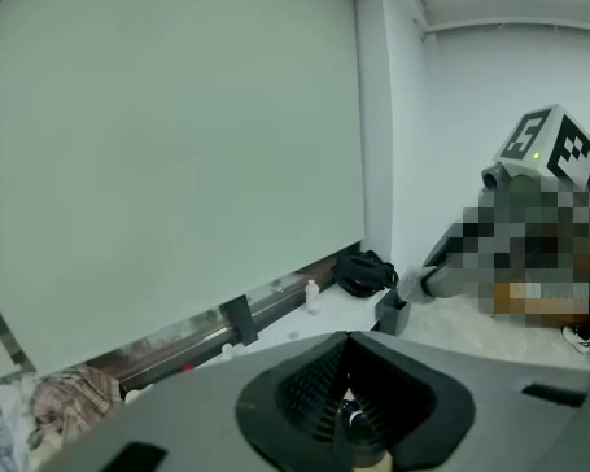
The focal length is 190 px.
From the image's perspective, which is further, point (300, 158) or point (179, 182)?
point (300, 158)

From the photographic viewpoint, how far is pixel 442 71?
1.219m

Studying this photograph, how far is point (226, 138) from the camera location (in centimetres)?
66.2

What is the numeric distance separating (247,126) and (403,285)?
2.496 feet

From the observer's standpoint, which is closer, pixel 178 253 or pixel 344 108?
pixel 178 253

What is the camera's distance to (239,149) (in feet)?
2.296

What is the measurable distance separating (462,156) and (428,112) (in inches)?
21.32

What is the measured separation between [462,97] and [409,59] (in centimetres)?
72.2

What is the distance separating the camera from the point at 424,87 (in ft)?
4.152

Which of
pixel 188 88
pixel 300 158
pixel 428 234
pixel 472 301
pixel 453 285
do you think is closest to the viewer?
pixel 453 285

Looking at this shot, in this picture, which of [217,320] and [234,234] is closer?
[234,234]

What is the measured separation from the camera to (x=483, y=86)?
3.266ft

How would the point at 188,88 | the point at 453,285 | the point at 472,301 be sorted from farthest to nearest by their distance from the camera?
the point at 472,301 → the point at 188,88 → the point at 453,285

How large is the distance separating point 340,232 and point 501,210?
104.4cm

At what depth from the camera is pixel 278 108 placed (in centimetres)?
75.4

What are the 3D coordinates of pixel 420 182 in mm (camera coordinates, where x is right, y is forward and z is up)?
(1054, 1412, 475)

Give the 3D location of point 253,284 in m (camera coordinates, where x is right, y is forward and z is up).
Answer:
(-0.180, 0.836, -0.205)

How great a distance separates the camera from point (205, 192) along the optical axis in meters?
0.658

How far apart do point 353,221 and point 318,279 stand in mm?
458

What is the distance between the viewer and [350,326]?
0.965m

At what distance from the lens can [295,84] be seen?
0.772 meters

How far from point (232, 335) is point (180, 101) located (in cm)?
97.1

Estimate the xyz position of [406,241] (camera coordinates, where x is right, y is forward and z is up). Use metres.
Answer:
(0.872, 1.376, -0.047)
